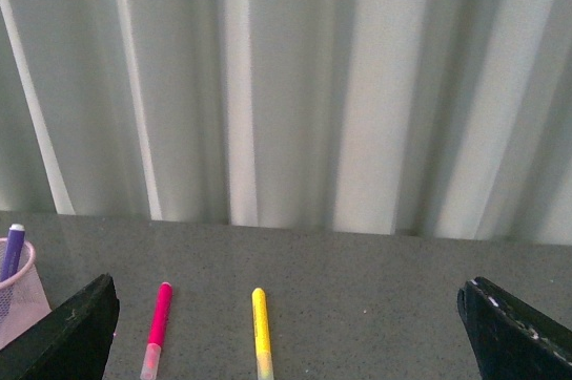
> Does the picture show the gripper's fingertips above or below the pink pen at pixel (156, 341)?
In the picture, the gripper's fingertips are above the pink pen at pixel (156, 341).
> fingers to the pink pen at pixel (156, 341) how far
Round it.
It measures 15 in.
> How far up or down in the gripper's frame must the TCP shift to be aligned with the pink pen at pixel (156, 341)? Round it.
The gripper should go 11 in down.
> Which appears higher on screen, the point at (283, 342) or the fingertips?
The fingertips are higher in the picture.
